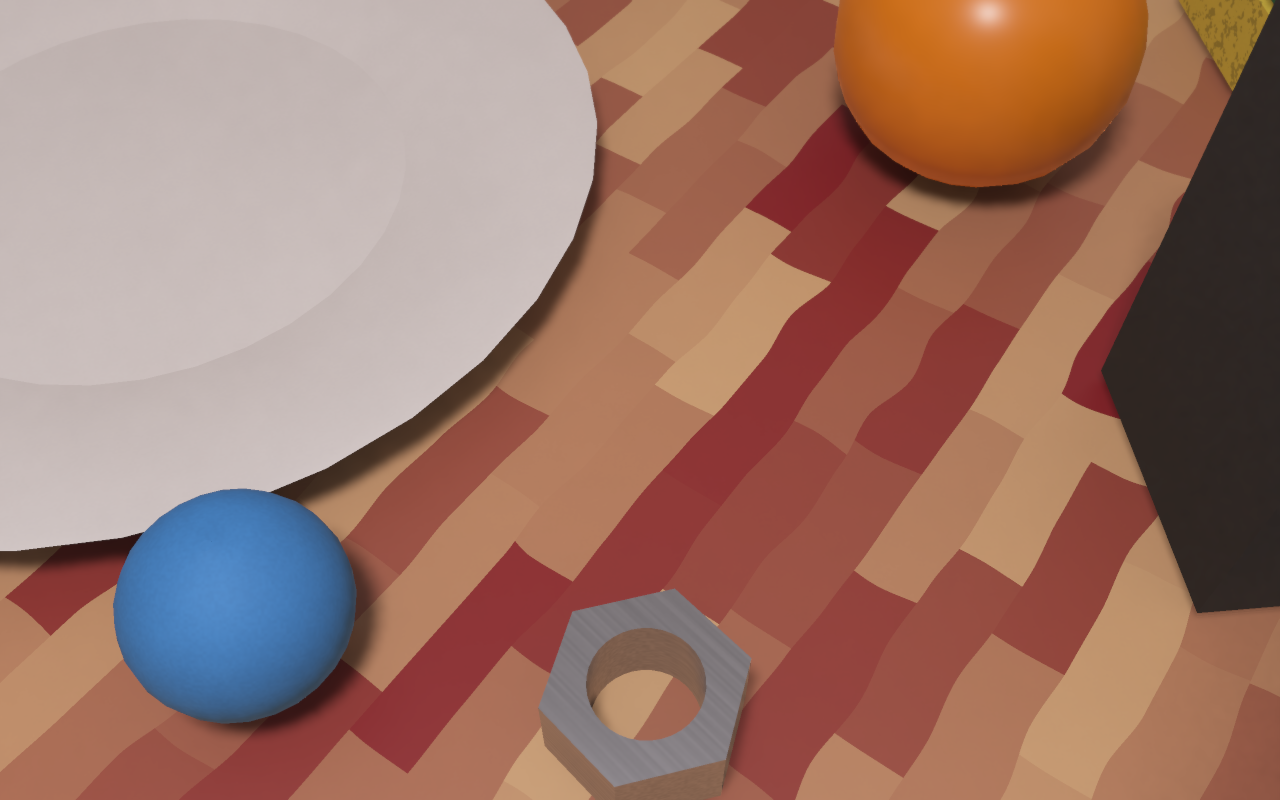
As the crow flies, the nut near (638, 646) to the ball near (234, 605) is 0.069 m.
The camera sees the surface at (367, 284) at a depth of 0.278 m.
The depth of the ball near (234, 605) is 0.196 m.
